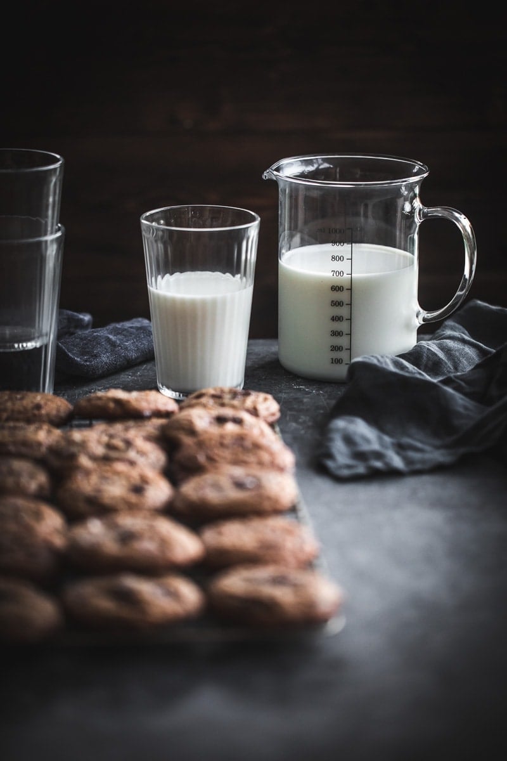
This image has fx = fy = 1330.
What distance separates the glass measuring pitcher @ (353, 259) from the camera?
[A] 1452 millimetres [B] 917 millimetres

B

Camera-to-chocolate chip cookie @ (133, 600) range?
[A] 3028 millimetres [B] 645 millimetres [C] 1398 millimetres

B

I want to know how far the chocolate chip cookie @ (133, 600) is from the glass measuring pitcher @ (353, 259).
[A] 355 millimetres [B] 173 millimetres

A

